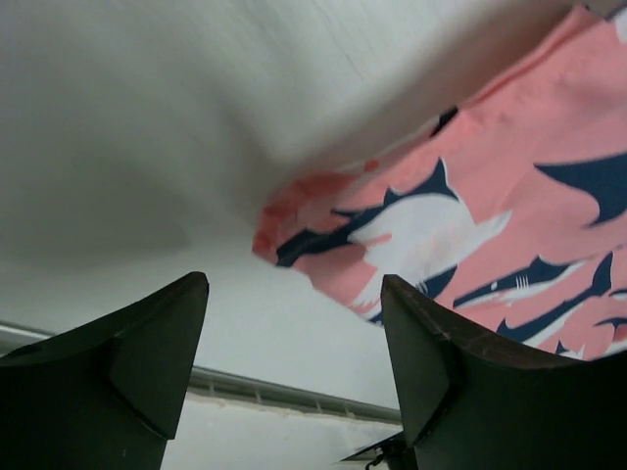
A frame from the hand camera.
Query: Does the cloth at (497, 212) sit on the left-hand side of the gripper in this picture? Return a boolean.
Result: false
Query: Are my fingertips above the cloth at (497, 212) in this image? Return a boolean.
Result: false
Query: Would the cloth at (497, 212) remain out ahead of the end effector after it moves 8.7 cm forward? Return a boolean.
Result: false
